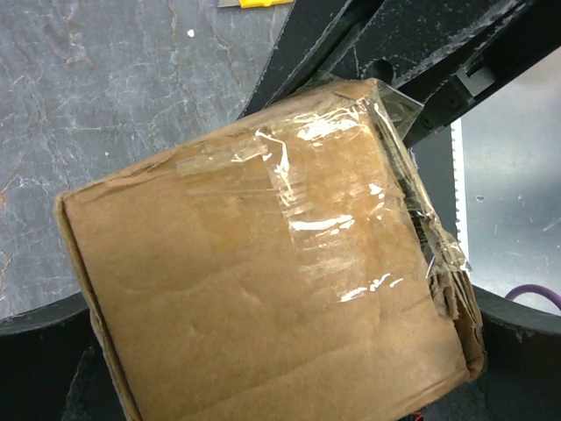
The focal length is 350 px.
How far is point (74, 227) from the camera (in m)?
0.069
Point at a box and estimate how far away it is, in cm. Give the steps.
Location: (269, 267)
Opposite edges: (104, 353), (437, 220)
Size in the image = √((437 - 104)² + (353 - 220)²) = 359 px
Physical size ≈ 7.6 cm
Depth = focal length · physical size / size in the image = 350 · 7.6 / 359 = 7.4 cm
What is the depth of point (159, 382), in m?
0.068
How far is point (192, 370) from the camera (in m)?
0.068
